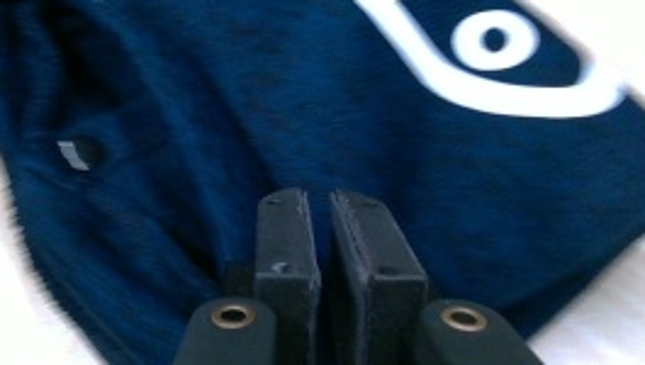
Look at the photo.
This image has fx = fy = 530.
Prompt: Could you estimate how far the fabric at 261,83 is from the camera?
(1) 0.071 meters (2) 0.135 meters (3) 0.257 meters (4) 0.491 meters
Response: 2

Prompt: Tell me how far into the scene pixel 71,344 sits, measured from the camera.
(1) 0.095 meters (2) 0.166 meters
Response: 2

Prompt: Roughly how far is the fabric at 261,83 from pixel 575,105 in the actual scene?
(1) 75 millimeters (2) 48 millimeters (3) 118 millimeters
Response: 1

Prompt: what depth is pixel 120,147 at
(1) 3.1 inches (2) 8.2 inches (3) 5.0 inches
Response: 3

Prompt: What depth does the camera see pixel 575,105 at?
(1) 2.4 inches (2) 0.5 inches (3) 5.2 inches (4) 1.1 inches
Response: 3

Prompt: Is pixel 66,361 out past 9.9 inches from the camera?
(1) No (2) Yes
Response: 1

